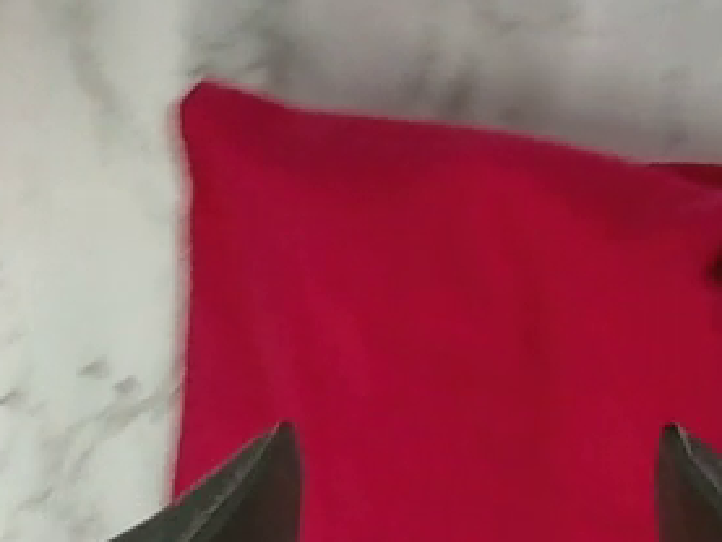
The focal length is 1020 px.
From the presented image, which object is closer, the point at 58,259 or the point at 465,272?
the point at 465,272

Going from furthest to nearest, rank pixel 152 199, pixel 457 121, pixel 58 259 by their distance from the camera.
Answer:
pixel 58 259 > pixel 152 199 > pixel 457 121

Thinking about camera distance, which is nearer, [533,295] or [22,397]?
[533,295]

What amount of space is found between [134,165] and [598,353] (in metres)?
0.225

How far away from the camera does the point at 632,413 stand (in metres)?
0.260

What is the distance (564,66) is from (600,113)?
1.8 centimetres

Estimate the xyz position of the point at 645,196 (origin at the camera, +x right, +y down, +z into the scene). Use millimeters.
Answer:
(71, -19, 249)

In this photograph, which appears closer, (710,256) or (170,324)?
(710,256)

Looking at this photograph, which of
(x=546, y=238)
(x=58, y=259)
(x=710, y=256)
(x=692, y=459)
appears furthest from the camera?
(x=58, y=259)

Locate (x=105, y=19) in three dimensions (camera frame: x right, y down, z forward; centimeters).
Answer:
(-9.8, -9.8, 41.6)

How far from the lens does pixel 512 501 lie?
0.928 feet

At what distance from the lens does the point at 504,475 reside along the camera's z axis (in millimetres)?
282

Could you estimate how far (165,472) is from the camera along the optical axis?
42.5cm

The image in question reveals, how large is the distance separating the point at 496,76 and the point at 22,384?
27.6 cm

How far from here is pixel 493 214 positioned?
0.869ft

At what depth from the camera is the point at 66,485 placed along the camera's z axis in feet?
1.528

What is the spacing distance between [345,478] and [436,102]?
0.121 m

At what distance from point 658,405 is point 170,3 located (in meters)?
0.242

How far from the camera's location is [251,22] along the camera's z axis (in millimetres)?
371

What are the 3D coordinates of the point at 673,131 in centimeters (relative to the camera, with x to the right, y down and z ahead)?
(8.8, -3.9, 28.0)

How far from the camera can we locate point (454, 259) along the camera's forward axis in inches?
10.70

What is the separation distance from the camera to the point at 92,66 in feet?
1.393

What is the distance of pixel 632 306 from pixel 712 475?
0.137 m
